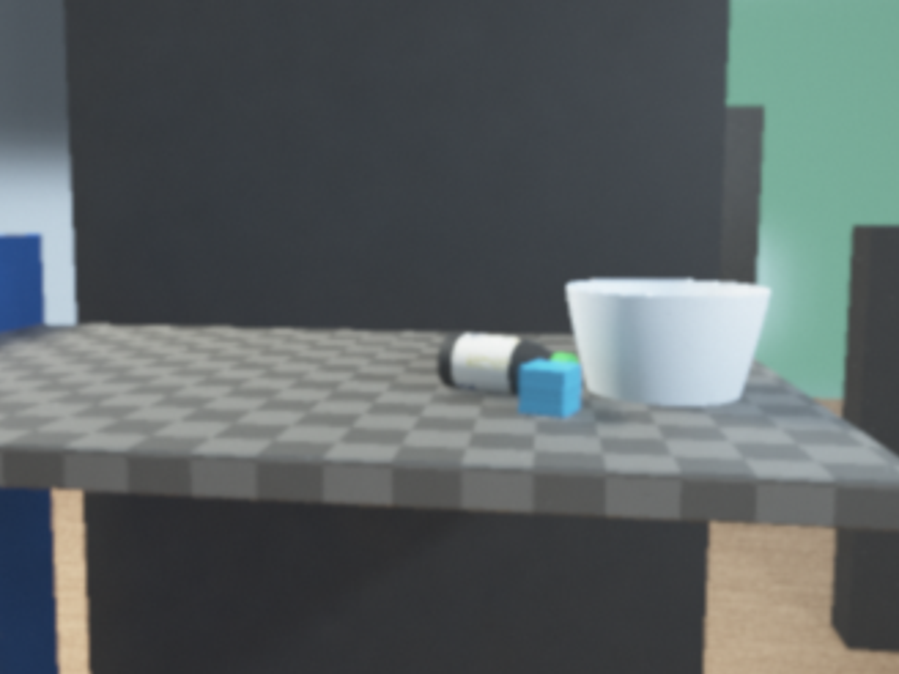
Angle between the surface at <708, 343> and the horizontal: 77°
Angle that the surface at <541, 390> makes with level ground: 90°
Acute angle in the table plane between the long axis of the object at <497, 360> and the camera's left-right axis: 31°
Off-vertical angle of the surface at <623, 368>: 14°
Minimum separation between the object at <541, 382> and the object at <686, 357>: 45 millimetres
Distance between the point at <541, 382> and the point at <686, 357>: 123 millimetres
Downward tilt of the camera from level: 8°
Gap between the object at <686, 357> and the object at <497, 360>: 19 millimetres
